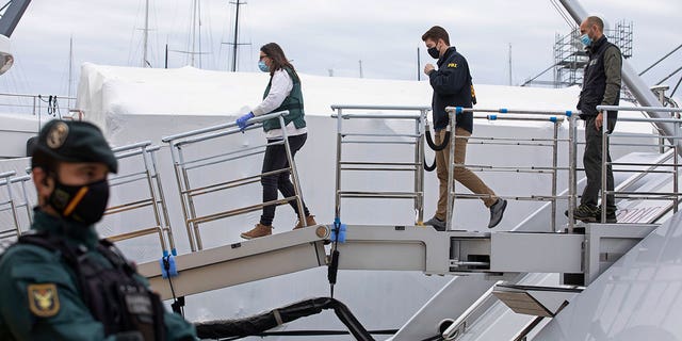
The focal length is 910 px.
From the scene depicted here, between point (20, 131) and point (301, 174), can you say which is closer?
point (301, 174)

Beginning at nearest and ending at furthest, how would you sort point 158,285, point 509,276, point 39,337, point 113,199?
1. point 39,337
2. point 158,285
3. point 509,276
4. point 113,199

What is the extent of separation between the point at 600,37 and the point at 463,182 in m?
1.41

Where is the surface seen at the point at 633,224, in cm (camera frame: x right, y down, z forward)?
(204, 38, 637)

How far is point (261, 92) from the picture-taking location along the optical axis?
34.8 feet

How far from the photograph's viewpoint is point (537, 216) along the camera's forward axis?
798cm

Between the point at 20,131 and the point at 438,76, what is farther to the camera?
the point at 20,131

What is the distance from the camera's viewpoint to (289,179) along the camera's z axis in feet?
22.3

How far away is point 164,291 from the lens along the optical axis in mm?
6199

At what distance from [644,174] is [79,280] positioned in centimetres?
688

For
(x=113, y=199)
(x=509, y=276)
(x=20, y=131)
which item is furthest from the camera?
(x=20, y=131)

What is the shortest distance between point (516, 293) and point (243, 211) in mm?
2080

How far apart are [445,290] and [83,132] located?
20.5 feet

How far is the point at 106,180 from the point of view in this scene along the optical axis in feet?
7.30

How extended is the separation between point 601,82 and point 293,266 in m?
2.53

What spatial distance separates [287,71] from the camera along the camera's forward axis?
262 inches

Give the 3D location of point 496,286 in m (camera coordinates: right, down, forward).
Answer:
(1.20, 0.90, 7.09)

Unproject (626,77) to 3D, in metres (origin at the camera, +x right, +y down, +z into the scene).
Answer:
(2.14, -0.70, 6.86)

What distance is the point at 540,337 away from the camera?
6574mm

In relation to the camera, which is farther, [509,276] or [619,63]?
[509,276]

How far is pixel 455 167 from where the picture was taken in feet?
20.9

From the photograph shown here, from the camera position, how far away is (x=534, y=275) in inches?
321

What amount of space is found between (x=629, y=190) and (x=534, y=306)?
2130mm
